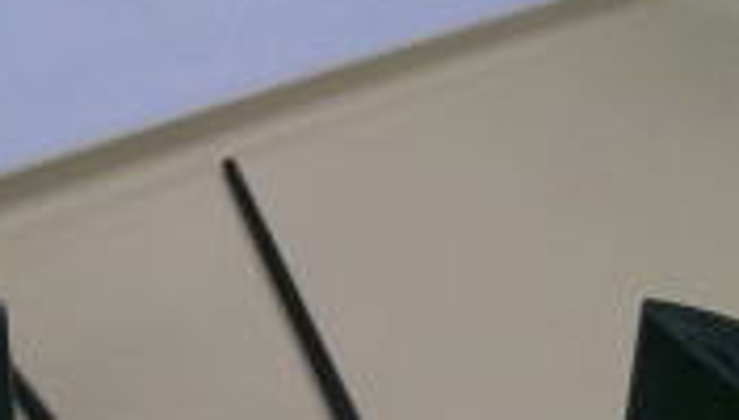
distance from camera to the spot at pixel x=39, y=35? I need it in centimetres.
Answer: 32.6 centimetres
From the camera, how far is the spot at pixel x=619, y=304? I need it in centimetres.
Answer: 26.7 centimetres
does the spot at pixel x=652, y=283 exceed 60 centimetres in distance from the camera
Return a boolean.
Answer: false
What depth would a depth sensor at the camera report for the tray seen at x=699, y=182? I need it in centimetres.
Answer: 31.7 centimetres
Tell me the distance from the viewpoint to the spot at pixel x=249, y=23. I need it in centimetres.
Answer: 35.4 centimetres
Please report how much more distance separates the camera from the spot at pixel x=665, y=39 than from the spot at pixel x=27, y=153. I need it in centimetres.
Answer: 10.9 centimetres
